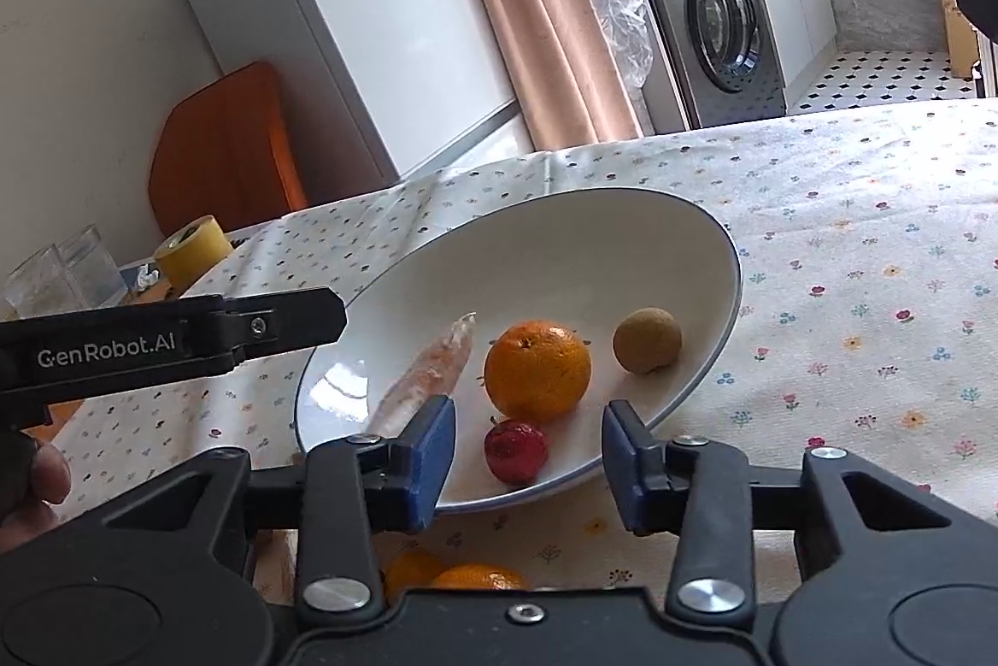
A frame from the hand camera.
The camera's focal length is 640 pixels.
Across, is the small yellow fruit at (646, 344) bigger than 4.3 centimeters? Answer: no
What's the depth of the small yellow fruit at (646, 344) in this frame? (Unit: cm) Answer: I'd estimate 24.8 centimeters.
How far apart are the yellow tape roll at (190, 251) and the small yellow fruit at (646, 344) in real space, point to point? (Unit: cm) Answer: Around 50.5 centimeters.
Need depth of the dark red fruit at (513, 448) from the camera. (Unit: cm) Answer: It's about 22.1 centimeters away.
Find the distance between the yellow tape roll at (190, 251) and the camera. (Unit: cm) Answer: Close to 57.6 centimeters.
